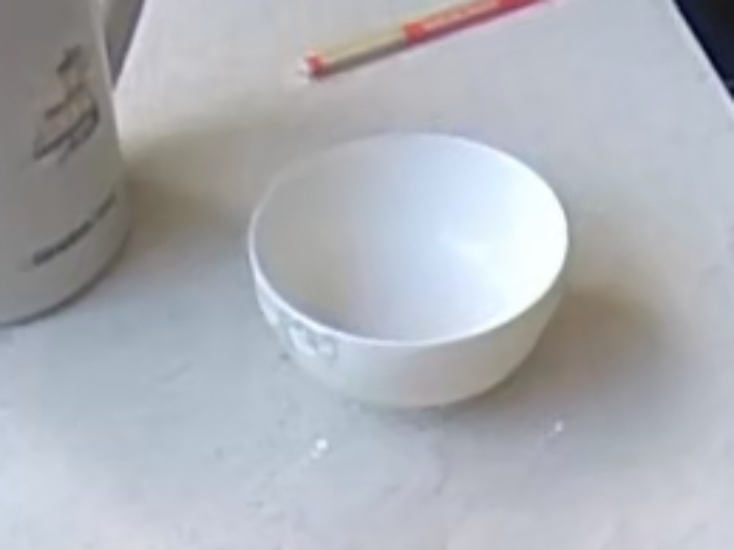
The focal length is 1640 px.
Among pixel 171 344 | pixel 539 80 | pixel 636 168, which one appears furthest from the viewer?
pixel 539 80

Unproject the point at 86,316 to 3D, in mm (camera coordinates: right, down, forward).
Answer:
(-123, 18, 726)

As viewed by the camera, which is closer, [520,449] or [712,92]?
[520,449]

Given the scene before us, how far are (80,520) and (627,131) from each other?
339mm

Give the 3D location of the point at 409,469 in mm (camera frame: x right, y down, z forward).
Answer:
(17, 78, 659)

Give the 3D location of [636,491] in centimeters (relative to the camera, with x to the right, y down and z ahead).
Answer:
(10.6, 8.5, 64.2)

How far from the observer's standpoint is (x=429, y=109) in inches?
34.26

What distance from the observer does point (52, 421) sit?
26.86 inches

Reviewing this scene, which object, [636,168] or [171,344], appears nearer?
[171,344]

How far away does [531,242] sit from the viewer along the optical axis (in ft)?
2.257

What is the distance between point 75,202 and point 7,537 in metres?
0.150

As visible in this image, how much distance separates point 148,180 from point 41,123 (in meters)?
0.145

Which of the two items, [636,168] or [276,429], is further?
[636,168]

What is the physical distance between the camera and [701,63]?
33.81 inches

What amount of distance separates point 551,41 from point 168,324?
293 millimetres

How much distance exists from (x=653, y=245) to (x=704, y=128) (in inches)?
3.37

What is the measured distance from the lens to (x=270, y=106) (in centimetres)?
87.0

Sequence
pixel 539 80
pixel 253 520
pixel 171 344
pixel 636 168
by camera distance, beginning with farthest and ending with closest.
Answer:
pixel 539 80
pixel 636 168
pixel 171 344
pixel 253 520

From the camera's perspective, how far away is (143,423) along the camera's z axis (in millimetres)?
676

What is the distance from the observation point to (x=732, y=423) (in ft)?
2.199

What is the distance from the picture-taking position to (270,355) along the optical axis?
70.6 cm

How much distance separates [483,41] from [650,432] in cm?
30.4

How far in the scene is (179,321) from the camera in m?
0.723
